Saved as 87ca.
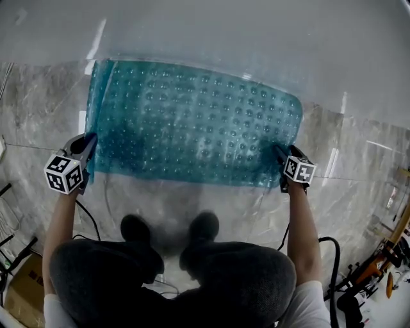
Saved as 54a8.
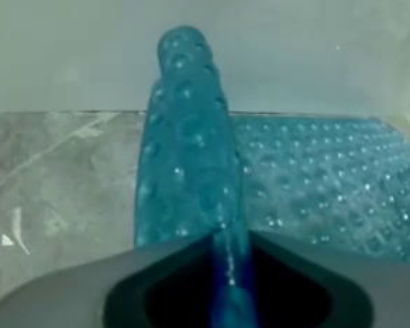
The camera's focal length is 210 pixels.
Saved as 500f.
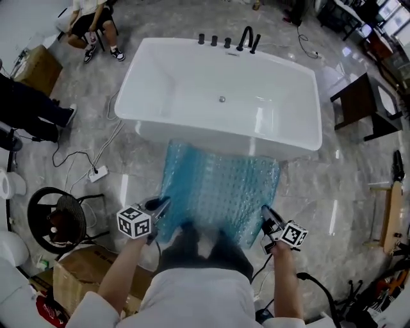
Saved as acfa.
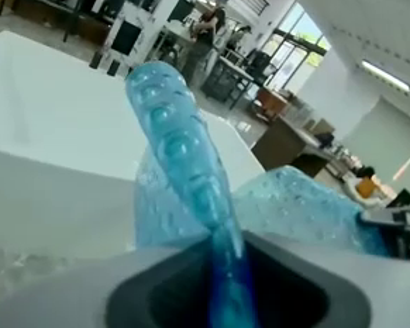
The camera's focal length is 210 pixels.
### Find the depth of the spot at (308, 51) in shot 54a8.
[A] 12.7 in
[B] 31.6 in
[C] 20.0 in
A

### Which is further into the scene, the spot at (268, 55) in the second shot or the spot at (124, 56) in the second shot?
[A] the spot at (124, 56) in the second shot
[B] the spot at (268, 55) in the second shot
B

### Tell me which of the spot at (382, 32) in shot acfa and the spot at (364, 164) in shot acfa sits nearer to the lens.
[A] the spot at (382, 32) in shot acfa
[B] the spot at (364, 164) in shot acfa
A

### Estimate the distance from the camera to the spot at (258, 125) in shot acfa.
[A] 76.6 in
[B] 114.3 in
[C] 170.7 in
C

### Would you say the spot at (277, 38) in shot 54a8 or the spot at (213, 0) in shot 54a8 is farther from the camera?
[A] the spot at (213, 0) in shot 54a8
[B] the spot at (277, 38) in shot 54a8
B

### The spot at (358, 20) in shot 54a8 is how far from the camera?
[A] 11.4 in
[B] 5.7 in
A

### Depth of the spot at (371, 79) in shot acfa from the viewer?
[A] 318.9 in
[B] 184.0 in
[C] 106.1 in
B

